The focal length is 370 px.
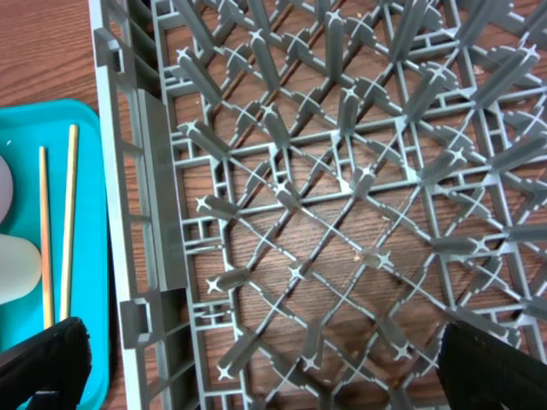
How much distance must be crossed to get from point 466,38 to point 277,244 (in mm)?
216

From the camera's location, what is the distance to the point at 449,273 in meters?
0.286

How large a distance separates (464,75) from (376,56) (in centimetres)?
7.2

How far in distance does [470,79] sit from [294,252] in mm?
197

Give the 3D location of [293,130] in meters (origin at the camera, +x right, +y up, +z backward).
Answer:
(0.017, 0.063, -0.311)

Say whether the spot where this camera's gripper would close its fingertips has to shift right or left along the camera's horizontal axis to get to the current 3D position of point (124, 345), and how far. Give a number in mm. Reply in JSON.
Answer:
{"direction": "left", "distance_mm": 90}

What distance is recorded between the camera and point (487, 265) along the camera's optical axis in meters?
0.279

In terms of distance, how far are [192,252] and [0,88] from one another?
0.291 m

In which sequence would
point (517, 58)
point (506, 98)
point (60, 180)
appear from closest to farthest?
1. point (517, 58)
2. point (506, 98)
3. point (60, 180)

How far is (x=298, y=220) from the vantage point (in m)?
0.312

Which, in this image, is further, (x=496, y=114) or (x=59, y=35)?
(x=59, y=35)

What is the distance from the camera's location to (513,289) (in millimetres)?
279

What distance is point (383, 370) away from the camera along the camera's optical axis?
11.37 inches

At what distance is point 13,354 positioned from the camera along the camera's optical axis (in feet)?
0.226

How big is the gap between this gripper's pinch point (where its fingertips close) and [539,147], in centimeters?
20.7

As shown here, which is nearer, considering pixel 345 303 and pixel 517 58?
pixel 517 58

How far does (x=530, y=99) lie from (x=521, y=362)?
0.949ft

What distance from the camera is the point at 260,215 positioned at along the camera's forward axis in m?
0.316

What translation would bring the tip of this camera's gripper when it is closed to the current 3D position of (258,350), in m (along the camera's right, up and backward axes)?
(-0.010, -0.084, -0.207)

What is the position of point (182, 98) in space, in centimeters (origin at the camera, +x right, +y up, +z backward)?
(-8.5, 10.0, -34.4)

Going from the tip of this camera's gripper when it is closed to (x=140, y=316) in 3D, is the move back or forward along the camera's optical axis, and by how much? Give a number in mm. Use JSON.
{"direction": "forward", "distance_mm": 146}

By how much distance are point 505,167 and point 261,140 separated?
187 millimetres

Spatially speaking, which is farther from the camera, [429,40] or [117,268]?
[429,40]

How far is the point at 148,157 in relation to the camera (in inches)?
11.12

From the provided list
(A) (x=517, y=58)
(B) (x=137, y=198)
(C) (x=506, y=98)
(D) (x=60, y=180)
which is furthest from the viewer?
(D) (x=60, y=180)

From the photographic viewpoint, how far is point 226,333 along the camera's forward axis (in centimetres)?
30.9

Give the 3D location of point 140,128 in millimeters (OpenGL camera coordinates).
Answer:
(-102, 59, -282)
